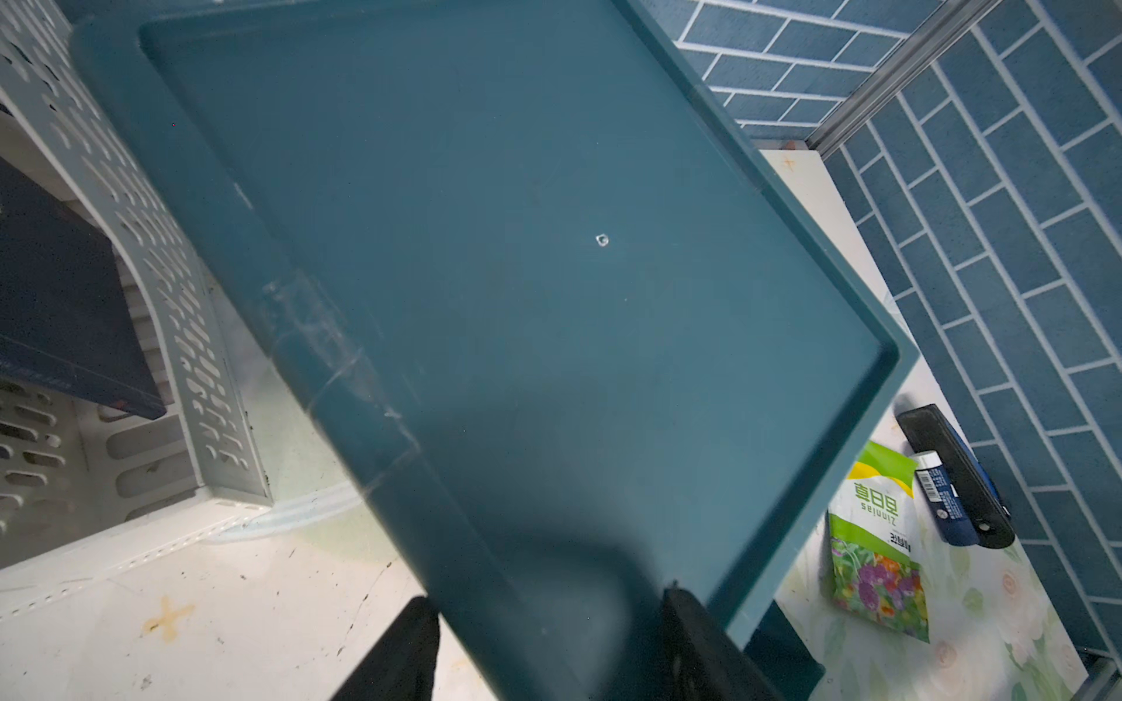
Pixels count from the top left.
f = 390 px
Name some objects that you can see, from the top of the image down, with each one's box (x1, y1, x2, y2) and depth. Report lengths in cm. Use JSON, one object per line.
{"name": "green seed packet", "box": [829, 442, 929, 642], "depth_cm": 40.7}
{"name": "blue glue stick", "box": [912, 451, 979, 546], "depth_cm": 43.7}

